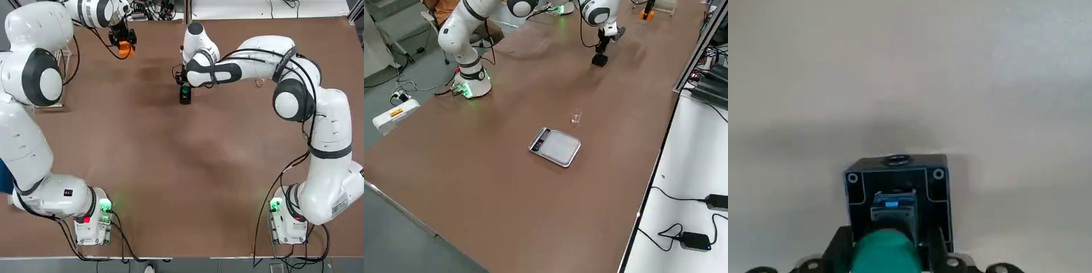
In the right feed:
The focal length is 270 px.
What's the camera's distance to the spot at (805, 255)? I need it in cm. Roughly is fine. ~23 cm.
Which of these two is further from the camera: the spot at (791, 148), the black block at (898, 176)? The spot at (791, 148).
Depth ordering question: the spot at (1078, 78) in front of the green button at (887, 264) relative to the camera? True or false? False.
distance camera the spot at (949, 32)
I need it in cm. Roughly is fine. ~19 cm.
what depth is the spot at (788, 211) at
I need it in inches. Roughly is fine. ~9 in.
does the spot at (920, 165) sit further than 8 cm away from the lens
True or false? True.
